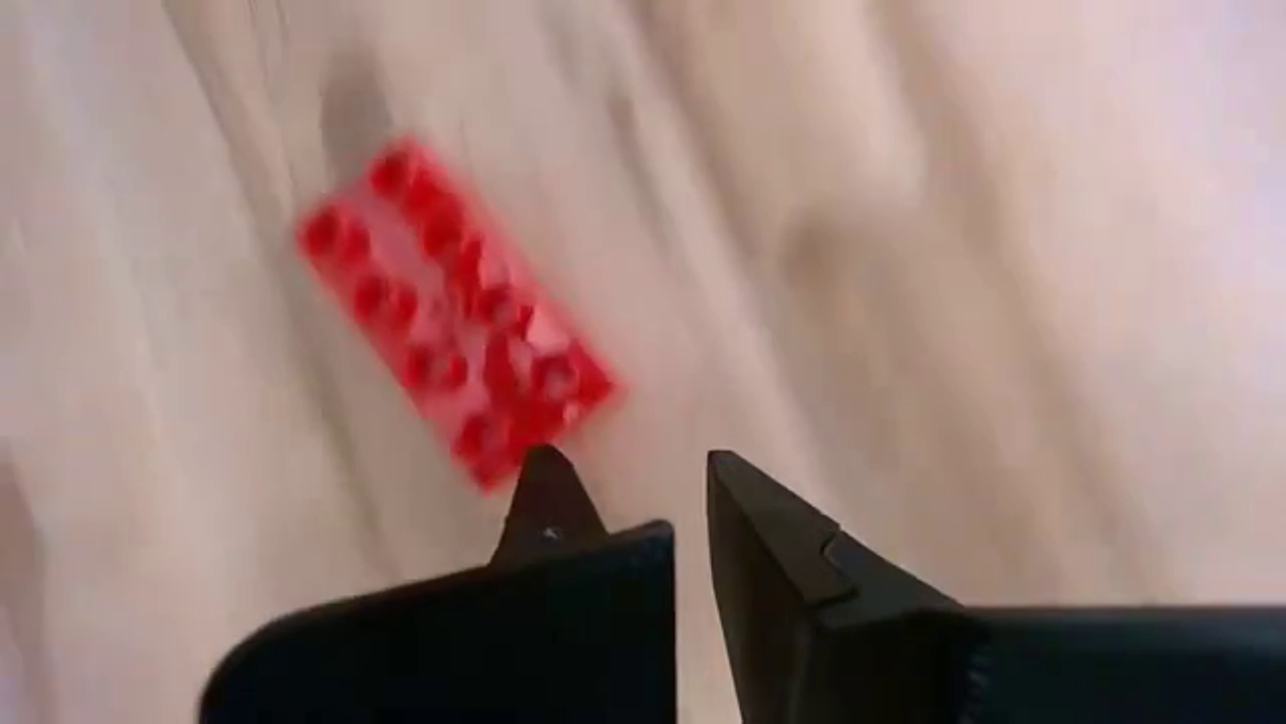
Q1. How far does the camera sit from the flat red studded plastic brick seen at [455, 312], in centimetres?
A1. 13.6 centimetres

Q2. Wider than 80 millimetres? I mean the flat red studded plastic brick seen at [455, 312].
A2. no

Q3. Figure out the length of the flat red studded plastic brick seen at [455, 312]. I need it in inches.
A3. 2.8 inches

